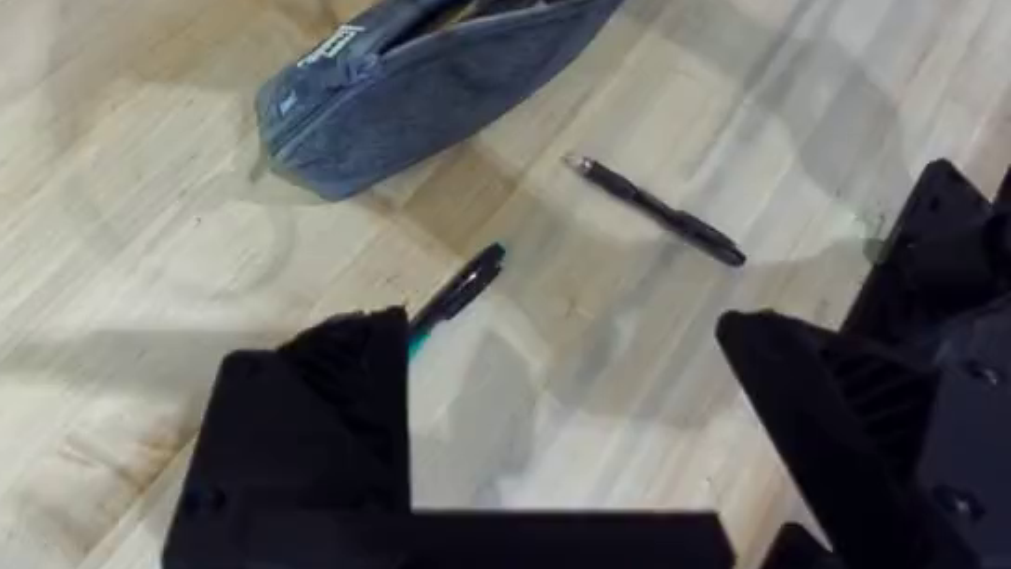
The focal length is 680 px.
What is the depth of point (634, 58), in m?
0.473
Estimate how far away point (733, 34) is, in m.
0.506
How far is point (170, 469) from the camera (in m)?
0.335
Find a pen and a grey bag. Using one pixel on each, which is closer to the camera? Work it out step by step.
Pen: at (699, 233), depth ≈ 45.2 cm
Grey bag: at (406, 80), depth ≈ 32.1 cm
Compare the depths: 32.1 < 45.2
Closer: grey bag
